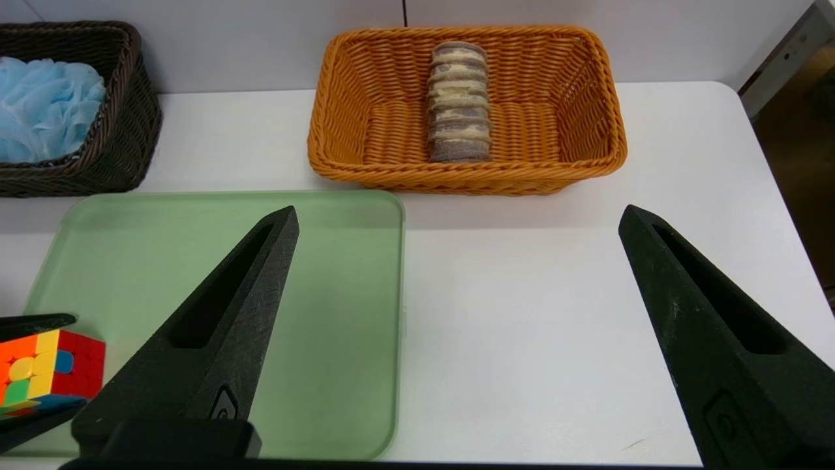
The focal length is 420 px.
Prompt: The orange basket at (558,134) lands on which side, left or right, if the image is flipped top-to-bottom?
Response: right

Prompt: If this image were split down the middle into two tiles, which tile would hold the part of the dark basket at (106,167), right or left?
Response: left

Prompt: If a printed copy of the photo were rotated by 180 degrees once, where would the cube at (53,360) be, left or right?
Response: right

